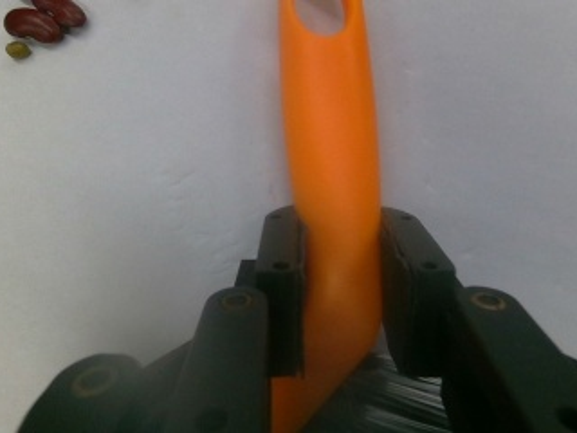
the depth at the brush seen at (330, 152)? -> 8.5 cm
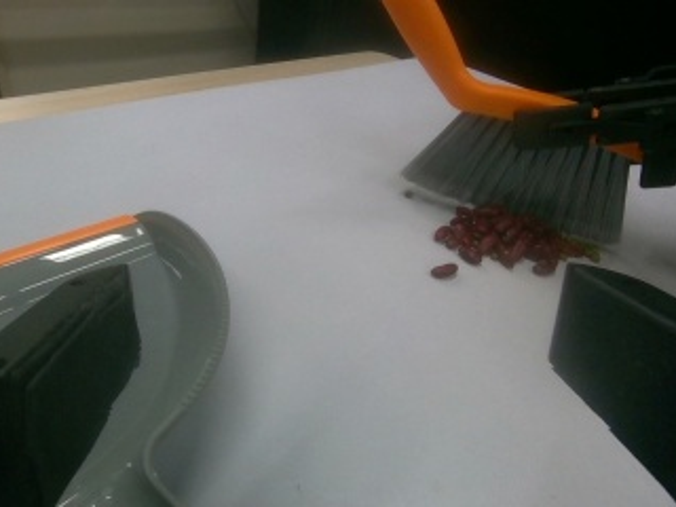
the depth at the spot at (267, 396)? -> 18.1 cm
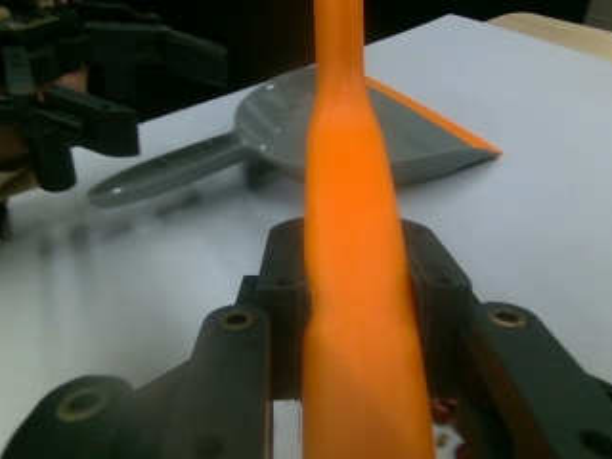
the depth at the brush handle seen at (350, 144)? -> 9.1 cm
